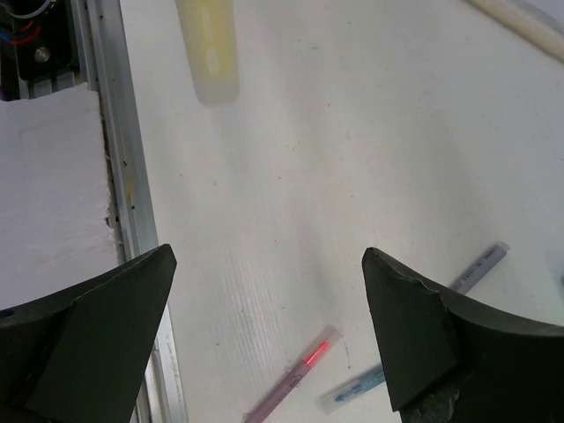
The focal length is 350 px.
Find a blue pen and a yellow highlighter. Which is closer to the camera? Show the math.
Blue pen: pixel (349, 391), depth: about 29.5 cm
Yellow highlighter: pixel (206, 19), depth: about 38.3 cm
Compare the depths: 29.5 < 38.3
Closer to the camera: blue pen
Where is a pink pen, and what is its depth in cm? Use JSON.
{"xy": [330, 335], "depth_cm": 30.8}
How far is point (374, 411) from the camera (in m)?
0.293
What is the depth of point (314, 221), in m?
0.328
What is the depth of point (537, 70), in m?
0.324
